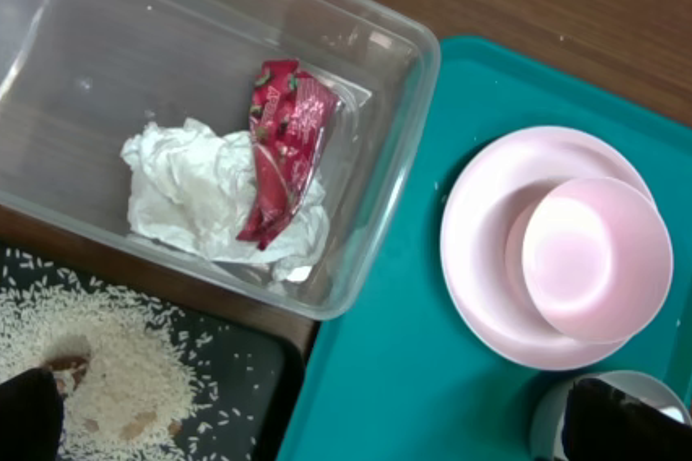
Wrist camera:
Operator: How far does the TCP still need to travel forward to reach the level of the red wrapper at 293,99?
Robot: Approximately 28.6 cm
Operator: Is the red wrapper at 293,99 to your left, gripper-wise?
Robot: Yes
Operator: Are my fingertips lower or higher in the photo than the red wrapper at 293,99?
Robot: Lower
